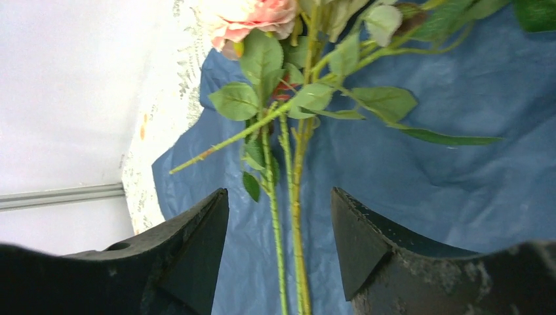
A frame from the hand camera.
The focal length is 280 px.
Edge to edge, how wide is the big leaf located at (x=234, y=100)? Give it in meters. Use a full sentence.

The real width of the big leaf located at (x=234, y=100) is roughly 0.034 meters.

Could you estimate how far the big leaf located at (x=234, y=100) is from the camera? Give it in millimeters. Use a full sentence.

Along the camera's viewing axis, the big leaf located at (x=234, y=100) is 234 millimeters out.

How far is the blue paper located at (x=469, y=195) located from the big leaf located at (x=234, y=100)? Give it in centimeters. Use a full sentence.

distance from the blue paper located at (x=469, y=195) to the big leaf located at (x=234, y=100) is roughly 17.8 centimeters

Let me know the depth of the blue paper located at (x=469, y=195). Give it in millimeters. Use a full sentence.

The camera is separated from the blue paper located at (x=469, y=195) by 164 millimeters.

